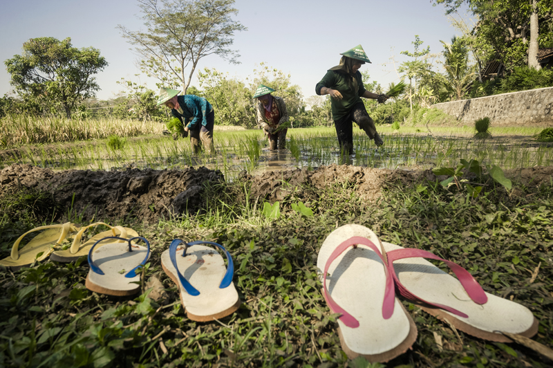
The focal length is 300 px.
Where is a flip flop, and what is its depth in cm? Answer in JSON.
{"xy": [457, 296], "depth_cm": 42.9}
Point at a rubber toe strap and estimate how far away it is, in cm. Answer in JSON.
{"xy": [454, 267], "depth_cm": 43.7}
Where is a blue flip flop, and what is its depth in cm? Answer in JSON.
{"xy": [202, 279], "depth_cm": 47.8}
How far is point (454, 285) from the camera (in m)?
0.447
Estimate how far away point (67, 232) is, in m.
0.603
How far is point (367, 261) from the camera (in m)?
0.505
